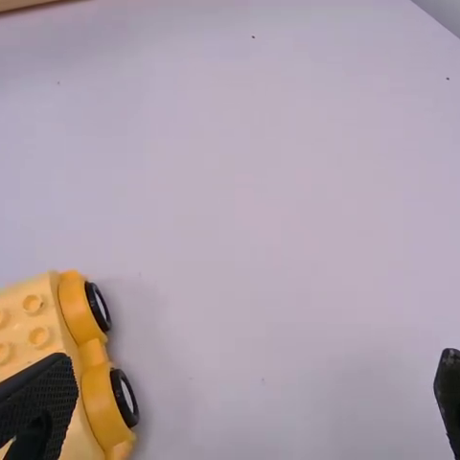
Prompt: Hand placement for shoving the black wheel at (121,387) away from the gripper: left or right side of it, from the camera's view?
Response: right

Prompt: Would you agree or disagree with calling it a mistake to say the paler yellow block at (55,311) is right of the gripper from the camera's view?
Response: agree

